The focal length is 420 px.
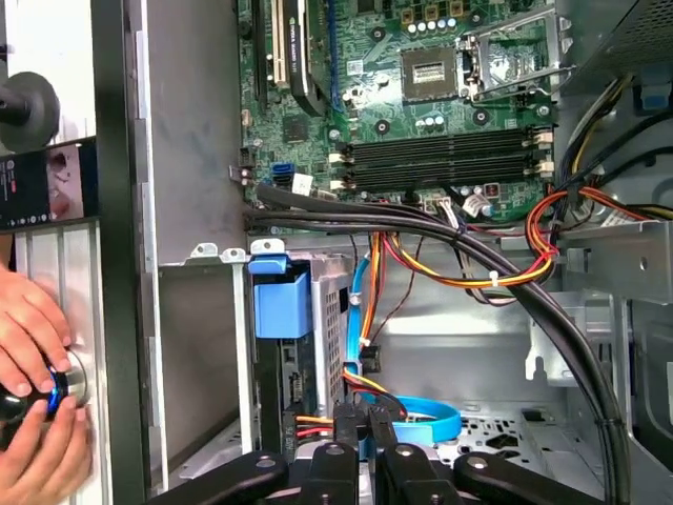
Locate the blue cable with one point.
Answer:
[421,427]

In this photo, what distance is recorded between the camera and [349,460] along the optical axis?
4.21 inches

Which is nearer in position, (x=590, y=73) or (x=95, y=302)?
(x=590, y=73)

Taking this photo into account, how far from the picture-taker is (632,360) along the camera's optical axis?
289mm

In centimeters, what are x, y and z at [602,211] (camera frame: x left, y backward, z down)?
(-18.9, -29.3, -3.2)

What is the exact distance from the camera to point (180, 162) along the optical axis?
273mm

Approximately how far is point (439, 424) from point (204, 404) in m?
0.17

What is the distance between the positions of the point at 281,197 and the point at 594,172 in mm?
219

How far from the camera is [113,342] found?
0.20 meters

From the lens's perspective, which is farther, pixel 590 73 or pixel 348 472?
pixel 590 73

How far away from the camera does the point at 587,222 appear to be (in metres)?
0.29

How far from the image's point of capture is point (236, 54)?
0.36 m

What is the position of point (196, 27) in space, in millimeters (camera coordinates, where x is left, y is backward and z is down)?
(101, -297, -165)

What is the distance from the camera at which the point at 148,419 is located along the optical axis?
0.668ft

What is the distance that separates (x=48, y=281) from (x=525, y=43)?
1.599ft

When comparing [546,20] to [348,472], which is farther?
[546,20]

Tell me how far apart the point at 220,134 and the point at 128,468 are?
0.24 meters

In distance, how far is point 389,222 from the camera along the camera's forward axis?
0.863 feet
